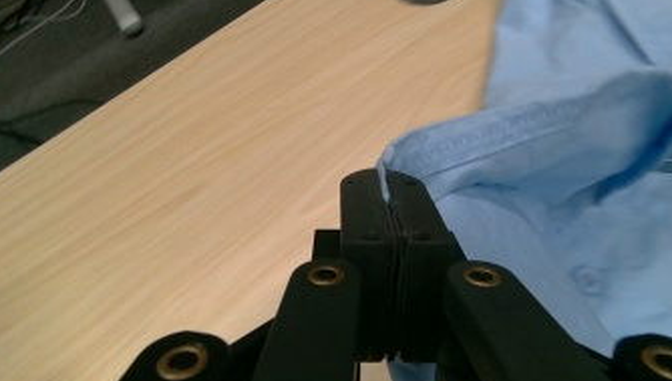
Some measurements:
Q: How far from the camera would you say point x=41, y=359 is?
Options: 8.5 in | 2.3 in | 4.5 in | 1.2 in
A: 8.5 in
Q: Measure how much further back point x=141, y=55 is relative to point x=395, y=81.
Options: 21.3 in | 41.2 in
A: 41.2 in
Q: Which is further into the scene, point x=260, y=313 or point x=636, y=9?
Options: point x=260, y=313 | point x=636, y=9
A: point x=636, y=9
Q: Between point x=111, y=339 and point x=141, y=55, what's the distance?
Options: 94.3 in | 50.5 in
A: 50.5 in
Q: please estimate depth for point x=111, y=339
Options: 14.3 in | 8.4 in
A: 8.4 in
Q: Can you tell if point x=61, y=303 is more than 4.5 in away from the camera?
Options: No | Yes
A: Yes
